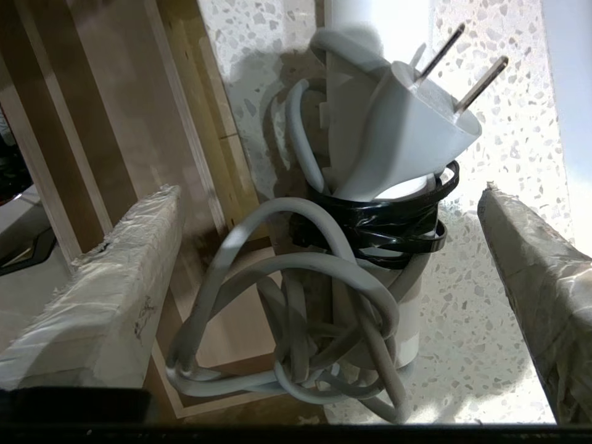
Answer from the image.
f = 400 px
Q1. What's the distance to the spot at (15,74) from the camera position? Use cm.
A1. roughly 53.5 centimetres

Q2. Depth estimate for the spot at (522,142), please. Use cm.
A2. roughly 17.7 centimetres

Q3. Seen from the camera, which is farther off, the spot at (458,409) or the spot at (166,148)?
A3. the spot at (166,148)

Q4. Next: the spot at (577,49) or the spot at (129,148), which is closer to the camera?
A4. the spot at (577,49)

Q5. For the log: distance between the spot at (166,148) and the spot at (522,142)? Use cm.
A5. roughly 62.3 centimetres

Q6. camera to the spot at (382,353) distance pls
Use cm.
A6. roughly 14.5 centimetres

